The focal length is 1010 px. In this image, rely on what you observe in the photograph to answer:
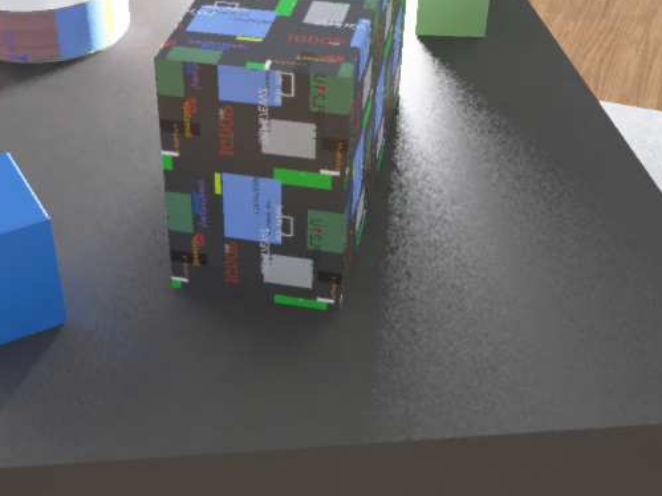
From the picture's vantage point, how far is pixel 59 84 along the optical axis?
474mm

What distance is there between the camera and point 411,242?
1.258 ft

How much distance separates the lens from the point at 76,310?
13.64 inches

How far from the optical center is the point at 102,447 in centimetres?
29.8

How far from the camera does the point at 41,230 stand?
315 millimetres

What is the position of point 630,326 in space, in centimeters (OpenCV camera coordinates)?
(10.0, 2.6, 35.0)

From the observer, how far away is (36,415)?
1.009ft

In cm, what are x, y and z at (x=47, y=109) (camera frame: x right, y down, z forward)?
(-13.0, -6.3, 45.5)

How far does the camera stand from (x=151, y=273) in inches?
14.32

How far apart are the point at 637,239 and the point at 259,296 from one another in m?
0.14

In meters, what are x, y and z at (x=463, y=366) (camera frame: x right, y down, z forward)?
(0.043, 0.038, 0.332)

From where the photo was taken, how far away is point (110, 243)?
0.38 m

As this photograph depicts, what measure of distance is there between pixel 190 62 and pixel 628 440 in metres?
0.17

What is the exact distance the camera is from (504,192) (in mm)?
411

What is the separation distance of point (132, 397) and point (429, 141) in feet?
0.62
